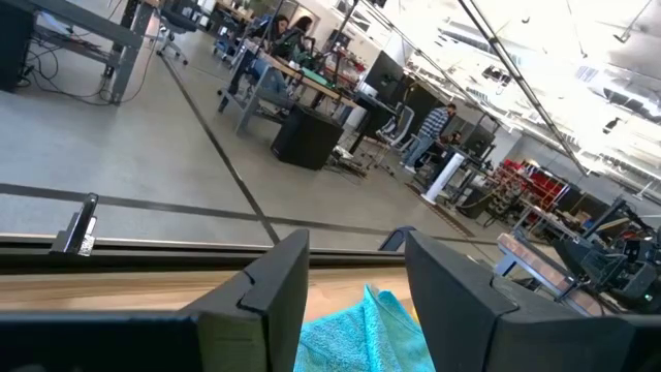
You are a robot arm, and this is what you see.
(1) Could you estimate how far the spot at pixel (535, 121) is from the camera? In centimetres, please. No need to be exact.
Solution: around 493 cm
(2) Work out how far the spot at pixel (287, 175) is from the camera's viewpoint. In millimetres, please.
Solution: around 3329 mm
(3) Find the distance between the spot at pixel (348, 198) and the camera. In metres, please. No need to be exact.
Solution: around 3.66 m
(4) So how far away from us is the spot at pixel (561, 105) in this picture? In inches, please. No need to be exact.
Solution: around 187 in
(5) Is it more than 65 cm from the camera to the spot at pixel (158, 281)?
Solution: no
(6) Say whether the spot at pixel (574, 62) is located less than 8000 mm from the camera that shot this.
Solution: yes
